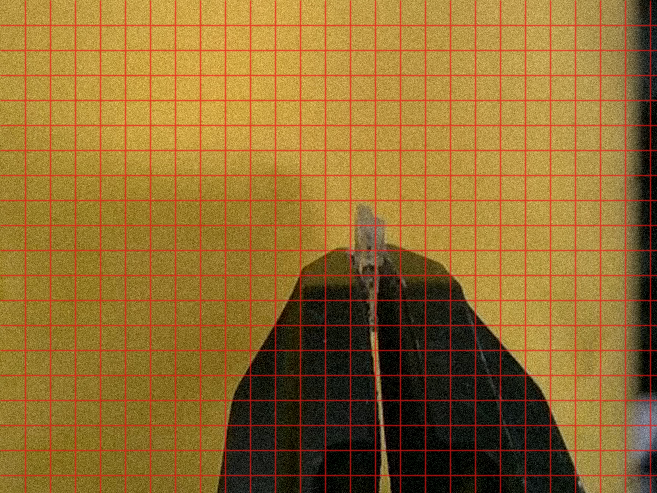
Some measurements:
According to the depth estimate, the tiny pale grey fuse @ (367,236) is 9.2 centimetres from the camera.
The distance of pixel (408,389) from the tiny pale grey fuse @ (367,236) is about 3.0 centimetres.
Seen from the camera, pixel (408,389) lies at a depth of 6.7 centimetres.
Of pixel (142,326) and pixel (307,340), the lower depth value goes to pixel (307,340).
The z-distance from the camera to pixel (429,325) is 7.1 centimetres.
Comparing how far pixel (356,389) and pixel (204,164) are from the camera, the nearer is pixel (356,389).
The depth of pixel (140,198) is 9.4 centimetres.
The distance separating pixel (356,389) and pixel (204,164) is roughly 5.5 centimetres.
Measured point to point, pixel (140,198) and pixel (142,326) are 2.0 centimetres apart.
